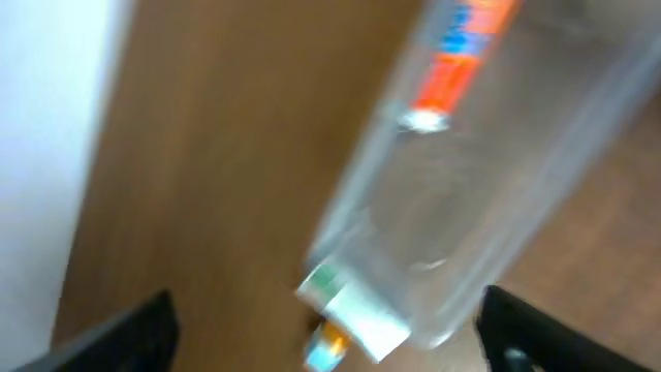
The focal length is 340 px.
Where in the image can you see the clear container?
[516, 196]

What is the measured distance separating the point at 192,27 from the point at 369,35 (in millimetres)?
217

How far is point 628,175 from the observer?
0.290 metres

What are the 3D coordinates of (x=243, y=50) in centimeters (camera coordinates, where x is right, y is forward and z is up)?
(-10.3, 38.4, 15.7)

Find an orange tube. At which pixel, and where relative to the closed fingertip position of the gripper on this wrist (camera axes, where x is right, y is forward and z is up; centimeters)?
(453, 71), offset (10.6, 19.5, 13.4)

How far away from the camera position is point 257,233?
423 millimetres

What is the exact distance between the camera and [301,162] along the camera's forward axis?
15.22 inches

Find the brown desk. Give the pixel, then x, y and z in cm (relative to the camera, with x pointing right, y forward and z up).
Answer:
(216, 155), at (-14.6, 42.2, 3.9)

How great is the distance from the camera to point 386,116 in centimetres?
31.9

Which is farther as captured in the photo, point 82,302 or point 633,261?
point 82,302

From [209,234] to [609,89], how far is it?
45.9cm

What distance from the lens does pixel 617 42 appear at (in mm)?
276

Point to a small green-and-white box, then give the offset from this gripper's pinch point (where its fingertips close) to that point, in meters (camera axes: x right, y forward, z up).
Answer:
(351, 306), offset (0.022, 0.267, -0.096)

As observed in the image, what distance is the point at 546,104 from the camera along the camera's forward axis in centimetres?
29.9

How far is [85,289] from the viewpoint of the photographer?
554mm

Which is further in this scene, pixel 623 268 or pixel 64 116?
pixel 64 116

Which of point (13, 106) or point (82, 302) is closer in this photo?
point (13, 106)

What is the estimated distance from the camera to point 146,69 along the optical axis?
43.2 centimetres

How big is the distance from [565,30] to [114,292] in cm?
67.6

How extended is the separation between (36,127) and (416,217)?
1.506ft

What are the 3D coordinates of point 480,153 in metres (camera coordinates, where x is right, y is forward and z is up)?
(0.144, 0.324, 0.032)
